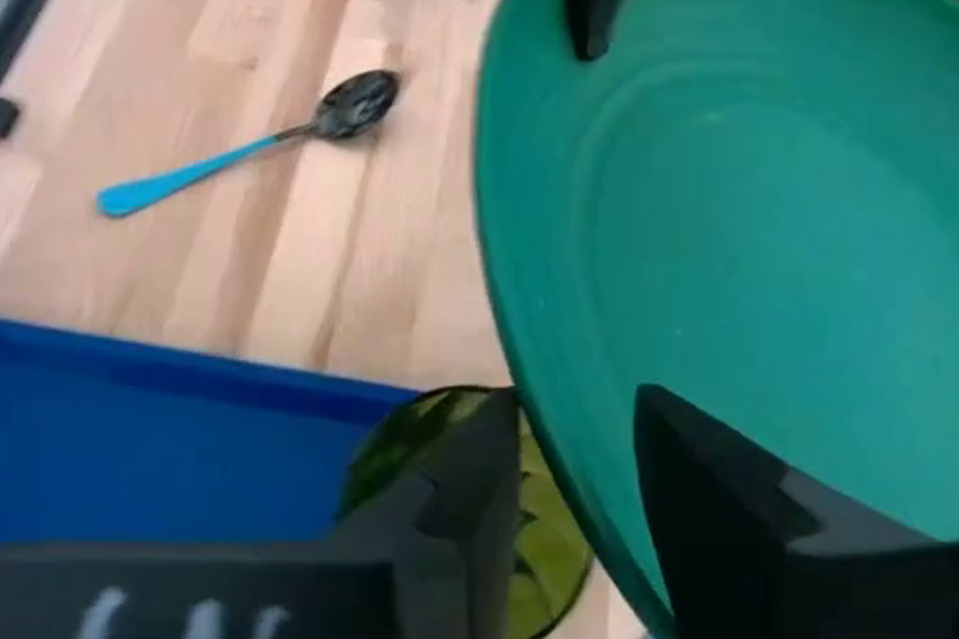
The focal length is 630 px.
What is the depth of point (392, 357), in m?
0.383
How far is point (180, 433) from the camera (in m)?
0.340
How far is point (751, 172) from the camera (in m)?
0.177
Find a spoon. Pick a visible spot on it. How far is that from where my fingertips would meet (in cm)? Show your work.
Where the fingertips would meet: pixel (573, 411), depth ≈ 10.9 cm
Spoon: pixel (355, 104), depth ≈ 42.2 cm
Ahead = object depth - fingertip depth = 42.2 - 10.9 = 31.3 cm
Right of the fingertips ≈ -11.5 cm
Down from the fingertips ≈ -15.3 cm
Straight-line distance = sqrt(ahead^2 + right^2 + down^2) = sqrt(31.3^2 + (-11.5)^2 + (-15.3)^2) = 36.7 cm
